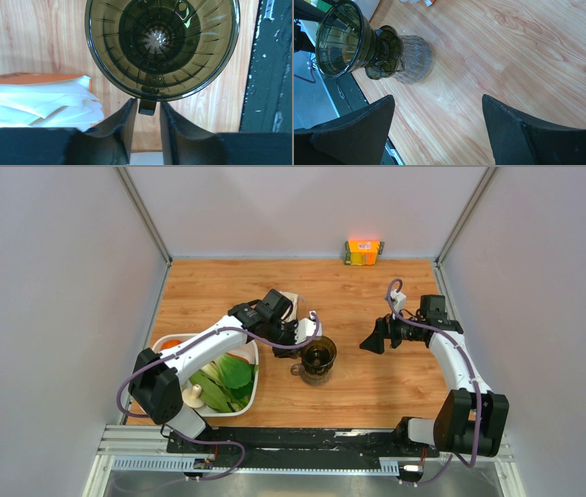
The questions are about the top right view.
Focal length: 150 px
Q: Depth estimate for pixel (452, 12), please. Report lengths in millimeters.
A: 310 millimeters
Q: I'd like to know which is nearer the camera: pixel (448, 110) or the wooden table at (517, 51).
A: the wooden table at (517, 51)
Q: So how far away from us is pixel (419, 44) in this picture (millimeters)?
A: 292 millimeters
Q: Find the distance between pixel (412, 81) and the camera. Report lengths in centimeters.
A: 31.4 centimeters
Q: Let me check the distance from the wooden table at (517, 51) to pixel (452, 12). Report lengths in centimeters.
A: 15.4 centimeters
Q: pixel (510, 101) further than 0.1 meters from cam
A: yes
